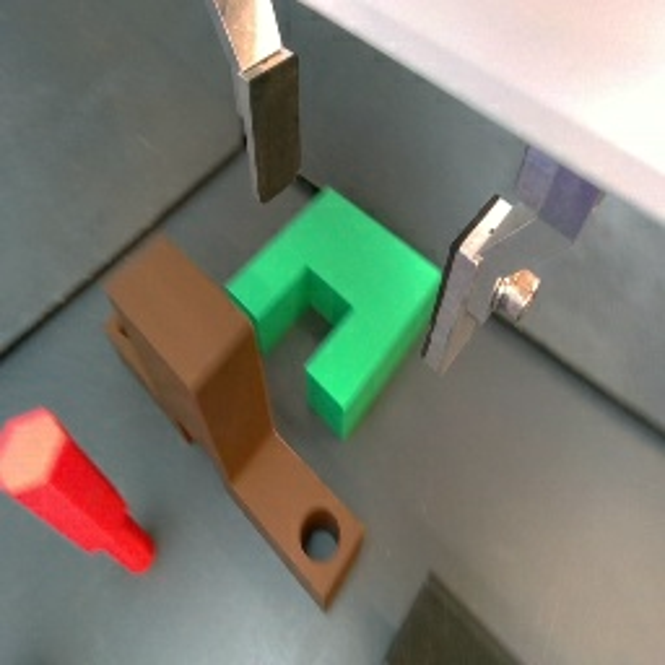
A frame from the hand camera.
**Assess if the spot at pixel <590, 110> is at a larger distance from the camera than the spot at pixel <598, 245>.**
no

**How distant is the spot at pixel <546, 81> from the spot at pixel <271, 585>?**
0.203 m

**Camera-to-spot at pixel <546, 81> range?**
0.064 m

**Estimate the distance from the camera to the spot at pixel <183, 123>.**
0.336 m

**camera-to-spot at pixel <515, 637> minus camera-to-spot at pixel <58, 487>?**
0.061 m

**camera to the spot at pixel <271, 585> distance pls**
0.209 m

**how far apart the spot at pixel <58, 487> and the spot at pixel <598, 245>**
0.294 m

